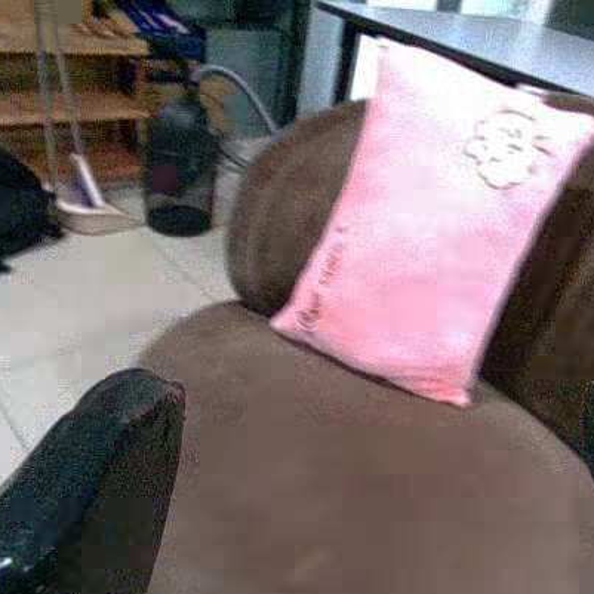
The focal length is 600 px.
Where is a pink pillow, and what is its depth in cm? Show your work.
Position in the image: (462, 163)
Edges: (374, 373), (494, 81)
Apparent size = sqrt((494 - 374)**2 + (373 - 81)**2) = 316 px
True size ~ 36.7 cm
Depth = focal length * true size / apparent size = 600 * 36.7 / 316 = 69.7 cm
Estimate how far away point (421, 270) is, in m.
0.695
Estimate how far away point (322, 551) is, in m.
0.562
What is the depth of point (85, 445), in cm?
7.0
